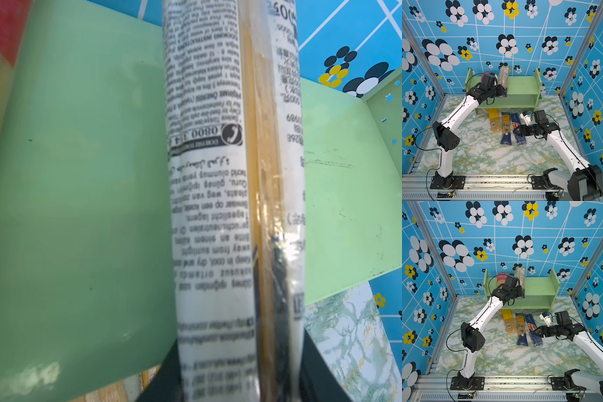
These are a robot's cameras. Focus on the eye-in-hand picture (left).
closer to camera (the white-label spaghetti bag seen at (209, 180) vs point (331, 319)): white-label spaghetti bag seen at (209, 180)
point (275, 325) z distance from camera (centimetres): 6.2
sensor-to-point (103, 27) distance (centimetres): 14.7
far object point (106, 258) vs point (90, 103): point (90, 103)
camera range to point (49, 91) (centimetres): 12.3
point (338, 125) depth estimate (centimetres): 21.4
